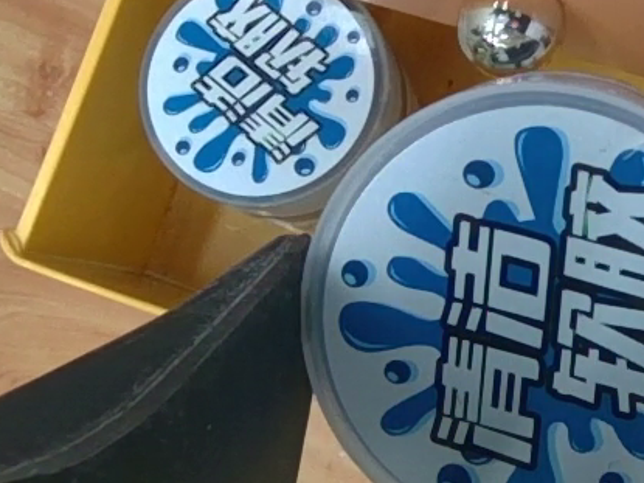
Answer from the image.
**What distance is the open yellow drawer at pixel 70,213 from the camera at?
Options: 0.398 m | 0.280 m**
0.280 m

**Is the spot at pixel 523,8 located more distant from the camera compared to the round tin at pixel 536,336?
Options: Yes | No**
Yes

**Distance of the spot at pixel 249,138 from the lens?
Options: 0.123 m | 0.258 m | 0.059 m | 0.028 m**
0.258 m

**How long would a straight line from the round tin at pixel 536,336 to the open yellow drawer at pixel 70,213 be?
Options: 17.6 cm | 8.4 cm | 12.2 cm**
17.6 cm

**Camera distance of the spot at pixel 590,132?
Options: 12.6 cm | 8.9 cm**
12.6 cm

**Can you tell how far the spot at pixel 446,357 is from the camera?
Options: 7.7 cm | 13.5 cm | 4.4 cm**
13.5 cm

